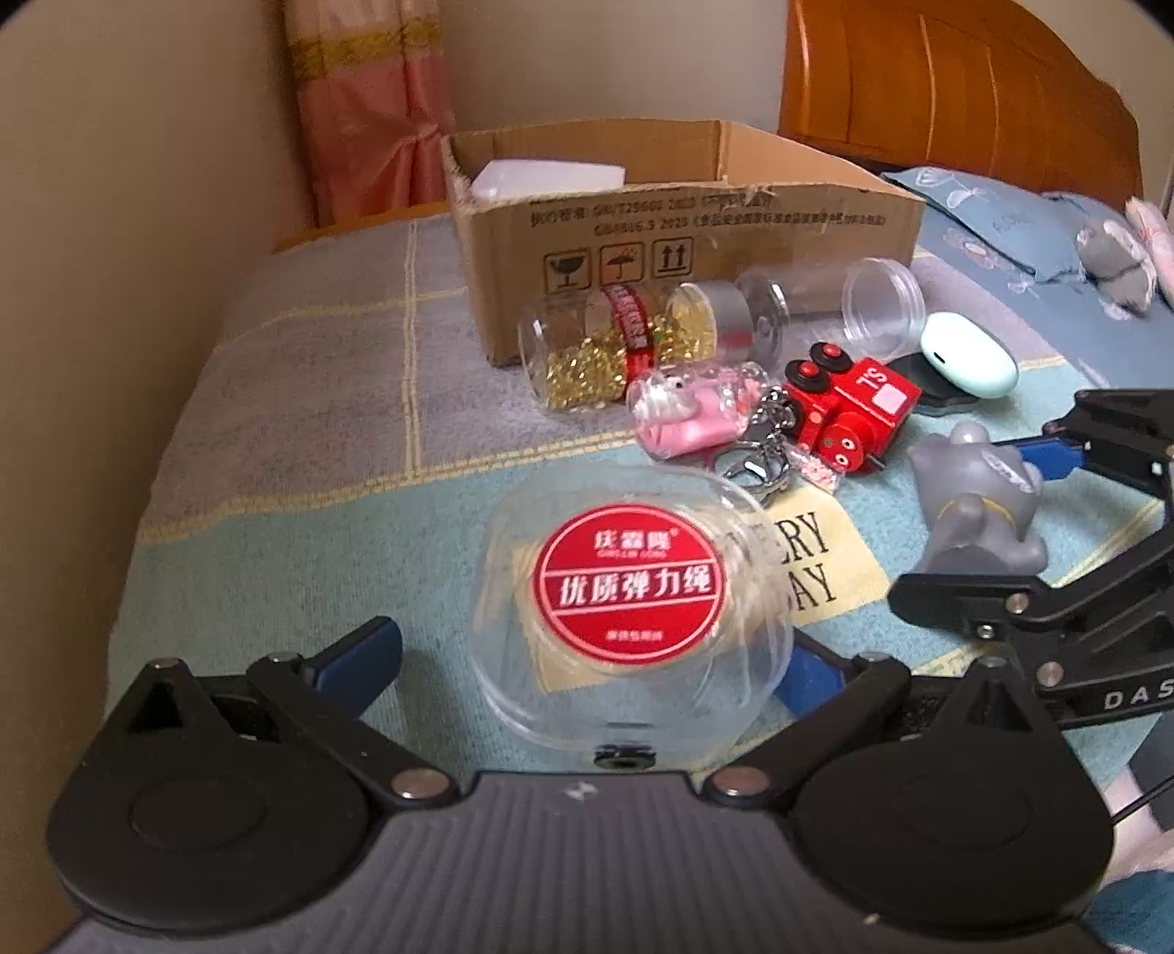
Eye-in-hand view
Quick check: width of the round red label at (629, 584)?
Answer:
A grasp on the round red label at (629, 584) requires a jaw opening of about 4.2cm.
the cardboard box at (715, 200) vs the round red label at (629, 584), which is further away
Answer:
As for the cardboard box at (715, 200) and the round red label at (629, 584), the farther away is the cardboard box.
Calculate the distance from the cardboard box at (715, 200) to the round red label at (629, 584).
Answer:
The distance of the cardboard box at (715, 200) from the round red label at (629, 584) is about 17.6cm.
